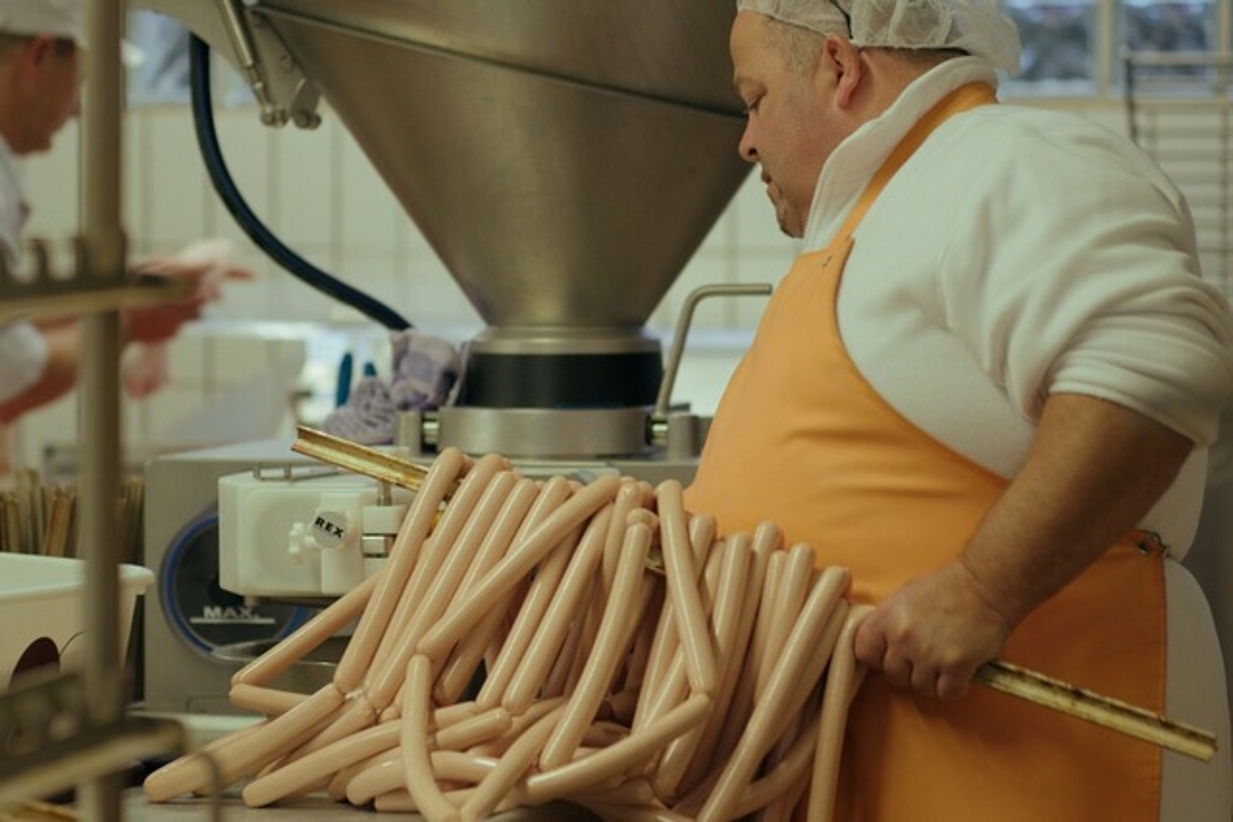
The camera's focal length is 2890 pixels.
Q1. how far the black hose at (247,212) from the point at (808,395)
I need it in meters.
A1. 1.44 m

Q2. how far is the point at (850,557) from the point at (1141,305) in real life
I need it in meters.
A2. 0.49 m

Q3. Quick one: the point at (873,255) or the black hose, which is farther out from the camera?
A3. The black hose

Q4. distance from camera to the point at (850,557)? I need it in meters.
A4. 3.65 m

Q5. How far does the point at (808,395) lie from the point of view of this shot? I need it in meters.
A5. 3.71 m

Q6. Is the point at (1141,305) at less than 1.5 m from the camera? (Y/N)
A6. N

